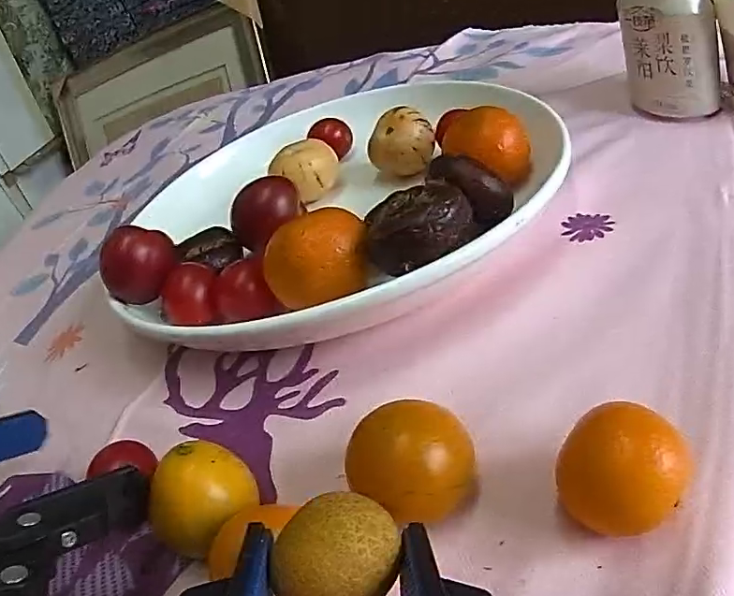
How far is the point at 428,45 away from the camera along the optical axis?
1.089m

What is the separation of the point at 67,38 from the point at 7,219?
555 mm

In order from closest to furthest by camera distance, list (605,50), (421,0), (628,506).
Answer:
1. (628,506)
2. (605,50)
3. (421,0)

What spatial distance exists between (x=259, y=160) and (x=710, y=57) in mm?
310

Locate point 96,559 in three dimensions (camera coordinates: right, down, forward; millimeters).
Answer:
(-105, 98, 188)

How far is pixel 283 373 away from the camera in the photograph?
0.780ft

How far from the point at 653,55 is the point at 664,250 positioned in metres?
0.158

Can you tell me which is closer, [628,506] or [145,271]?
[628,506]

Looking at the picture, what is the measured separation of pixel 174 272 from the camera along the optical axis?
10.22 inches

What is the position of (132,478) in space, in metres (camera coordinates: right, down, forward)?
(-0.077, 0.057, 0.170)

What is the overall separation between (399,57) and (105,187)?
0.323 meters

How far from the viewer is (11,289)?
0.430 metres

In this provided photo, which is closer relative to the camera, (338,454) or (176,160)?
(338,454)

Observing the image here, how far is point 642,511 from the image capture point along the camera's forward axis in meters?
0.126

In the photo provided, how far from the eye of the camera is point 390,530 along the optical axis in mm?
106

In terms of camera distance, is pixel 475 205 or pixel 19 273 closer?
pixel 475 205

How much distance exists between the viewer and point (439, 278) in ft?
0.674

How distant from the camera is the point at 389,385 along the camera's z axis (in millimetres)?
213

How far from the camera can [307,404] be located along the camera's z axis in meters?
0.217

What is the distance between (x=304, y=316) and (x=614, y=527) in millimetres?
122

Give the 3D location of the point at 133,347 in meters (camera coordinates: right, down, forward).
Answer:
(-0.124, 0.024, 0.289)

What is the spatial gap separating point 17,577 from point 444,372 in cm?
15.7

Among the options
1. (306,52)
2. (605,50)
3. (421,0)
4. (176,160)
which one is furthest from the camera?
(306,52)
